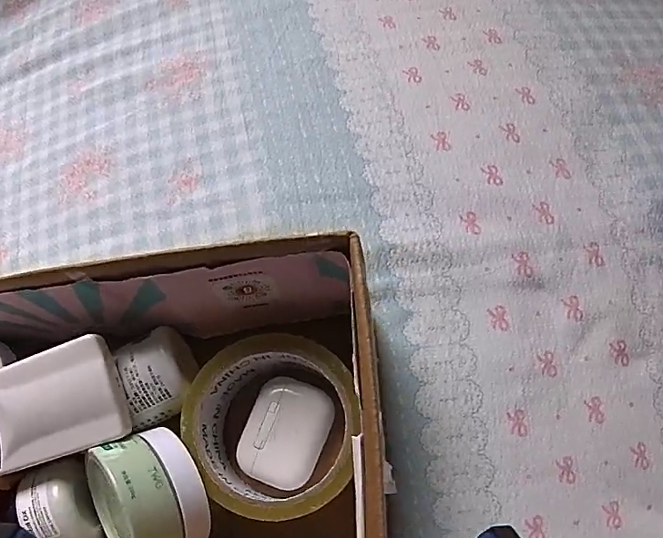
* **measured depth of the surface at x=459, y=226:** 342 millimetres
* **the surface at x=196, y=278 camera range:** 260 millimetres
* **the surface at x=54, y=407/the surface at x=35, y=341 farther from lens:** the surface at x=35, y=341
* **true distance the surface at x=196, y=278 to the surface at x=459, y=226:** 168 millimetres
* **d(the surface at x=35, y=341, the surface at x=470, y=429):** 282 millimetres
